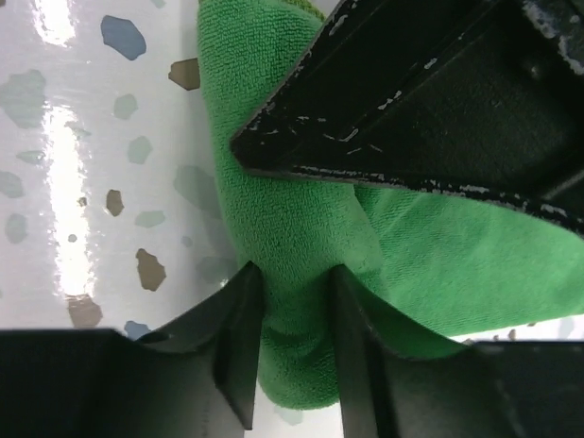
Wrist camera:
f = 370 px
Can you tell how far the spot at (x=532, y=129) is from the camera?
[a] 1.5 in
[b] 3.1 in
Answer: b
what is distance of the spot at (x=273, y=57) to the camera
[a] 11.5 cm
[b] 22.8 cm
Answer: a
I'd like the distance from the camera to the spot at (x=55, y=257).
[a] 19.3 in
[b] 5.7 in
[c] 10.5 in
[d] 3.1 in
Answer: b
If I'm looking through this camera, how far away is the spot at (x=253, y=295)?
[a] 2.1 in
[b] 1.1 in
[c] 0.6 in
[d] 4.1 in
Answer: d
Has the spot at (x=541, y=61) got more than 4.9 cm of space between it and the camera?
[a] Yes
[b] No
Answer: a
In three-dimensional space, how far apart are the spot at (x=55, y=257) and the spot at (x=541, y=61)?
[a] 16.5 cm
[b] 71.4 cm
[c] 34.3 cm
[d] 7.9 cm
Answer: a
